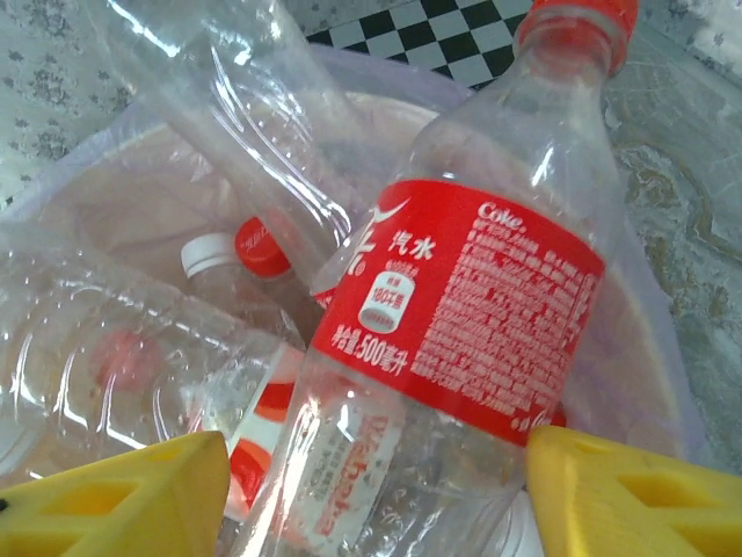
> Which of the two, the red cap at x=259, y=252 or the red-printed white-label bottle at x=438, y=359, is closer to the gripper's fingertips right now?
the red-printed white-label bottle
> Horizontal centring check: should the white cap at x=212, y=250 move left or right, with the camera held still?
right
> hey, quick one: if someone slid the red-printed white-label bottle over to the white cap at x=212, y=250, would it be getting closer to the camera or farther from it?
farther
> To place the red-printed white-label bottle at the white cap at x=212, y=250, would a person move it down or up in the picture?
up
